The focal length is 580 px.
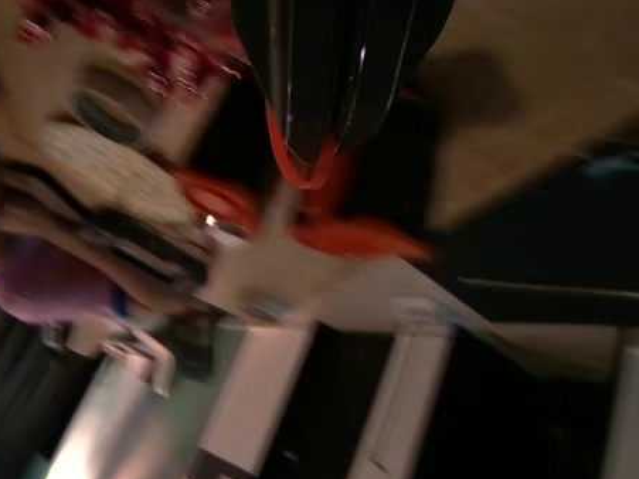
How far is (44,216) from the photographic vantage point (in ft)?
2.996

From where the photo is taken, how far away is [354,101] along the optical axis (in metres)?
0.082

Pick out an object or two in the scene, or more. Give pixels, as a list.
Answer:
- wooden table (573,10)
- pale tag (264,303)

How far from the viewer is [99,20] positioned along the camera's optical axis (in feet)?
1.419

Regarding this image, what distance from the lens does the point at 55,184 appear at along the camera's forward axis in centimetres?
88.5

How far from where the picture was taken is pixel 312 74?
74 millimetres

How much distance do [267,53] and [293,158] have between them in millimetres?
38

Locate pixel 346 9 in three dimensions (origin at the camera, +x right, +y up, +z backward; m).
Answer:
(0.003, 0.028, -0.068)

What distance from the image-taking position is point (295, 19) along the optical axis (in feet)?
0.214

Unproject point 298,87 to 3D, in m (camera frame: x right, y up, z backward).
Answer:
(-0.003, 0.020, -0.076)

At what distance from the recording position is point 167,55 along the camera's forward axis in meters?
0.433

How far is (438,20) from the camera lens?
73 mm
